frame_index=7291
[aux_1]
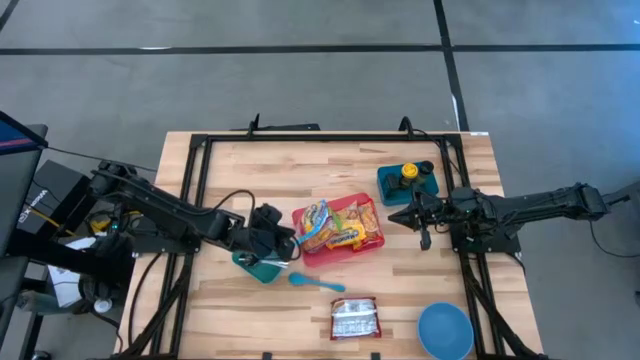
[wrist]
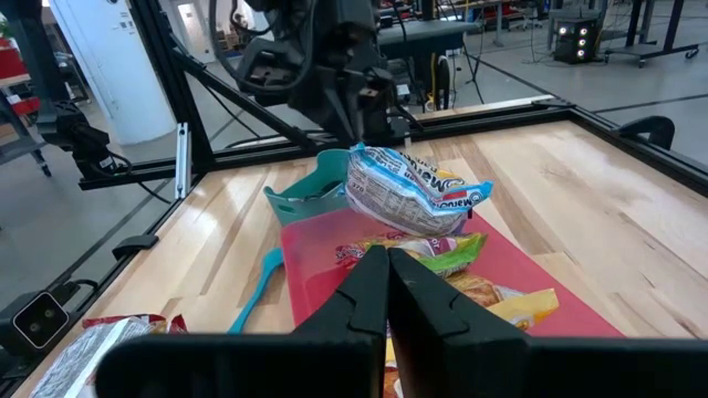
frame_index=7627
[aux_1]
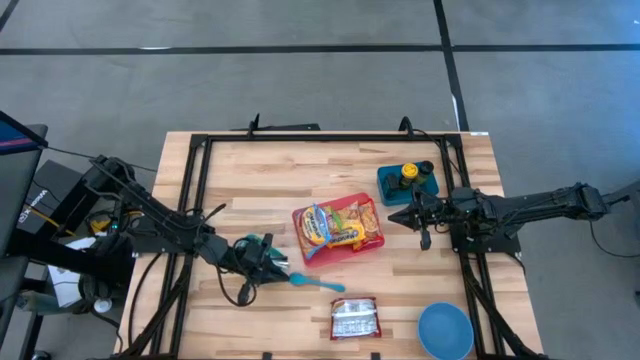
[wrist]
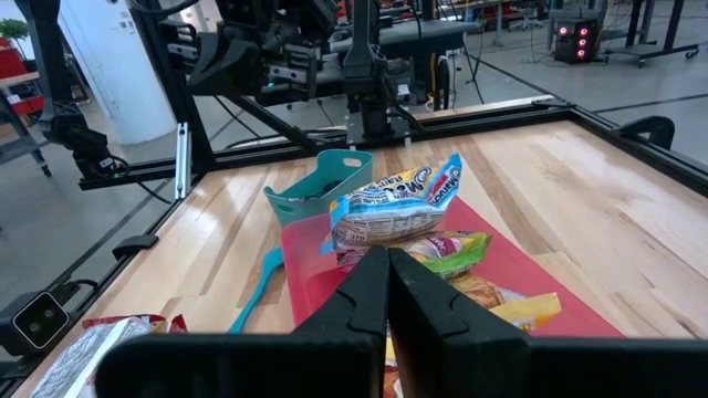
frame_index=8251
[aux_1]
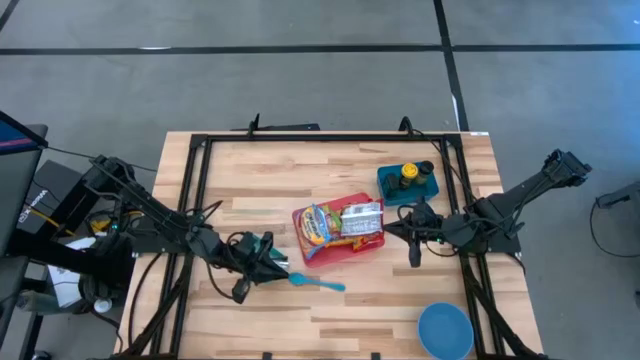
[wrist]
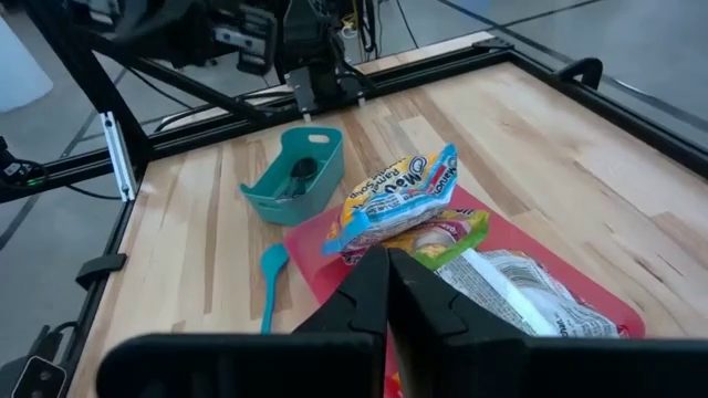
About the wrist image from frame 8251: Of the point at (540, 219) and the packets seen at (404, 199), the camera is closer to the packets seen at (404, 199).
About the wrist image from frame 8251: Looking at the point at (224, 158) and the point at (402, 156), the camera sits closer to the point at (402, 156).
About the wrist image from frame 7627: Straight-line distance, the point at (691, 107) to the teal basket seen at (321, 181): 339 centimetres.
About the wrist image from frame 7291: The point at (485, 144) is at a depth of 65 centimetres.
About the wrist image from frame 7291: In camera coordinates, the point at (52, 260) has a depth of 228 centimetres.
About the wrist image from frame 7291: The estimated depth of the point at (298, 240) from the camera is 38 centimetres.
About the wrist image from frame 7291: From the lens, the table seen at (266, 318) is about 36 centimetres away.
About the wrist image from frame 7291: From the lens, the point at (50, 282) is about 206 centimetres away.
